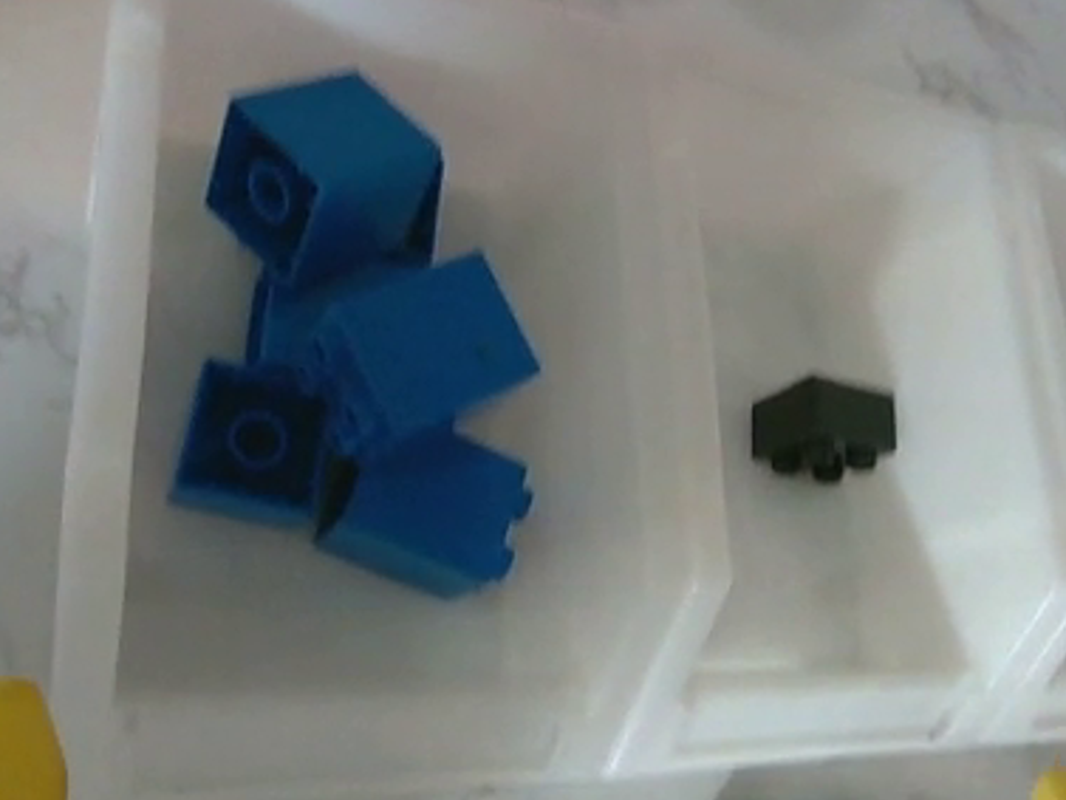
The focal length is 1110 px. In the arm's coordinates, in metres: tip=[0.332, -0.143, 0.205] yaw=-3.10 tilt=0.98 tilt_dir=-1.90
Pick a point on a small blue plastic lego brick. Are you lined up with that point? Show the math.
Small blue plastic lego brick: pixel (329, 179)
Spot straight below the gripper: (250, 781)
Gap right in the image: about -0.005 m (measured parallel to the ground, though from here the point appears right of the landing spot)
Gap up in the image: about 0.121 m
Image right, in the arm's axes = (cos(yaw), sin(yaw)) = (cos(-3.10), sin(-3.10)) = (-0.999, -0.042)
Image up, in the arm's axes = (-sin(yaw), cos(yaw)) = (0.042, -0.999)
Move = gap right * image right + gap up * image up = -0.005 * (-0.999, -0.042) + 0.121 * (0.042, -0.999) = (0.010, -0.121) m
New position = tip + move = (0.332, -0.143) + (0.010, -0.121) = (0.342, -0.264) m
Distance to move = sqrt(0.010^2 + (-0.121)^2) = 0.121 m
Lined up (within 0.02 m)? 0.121 >= 0.02, so no
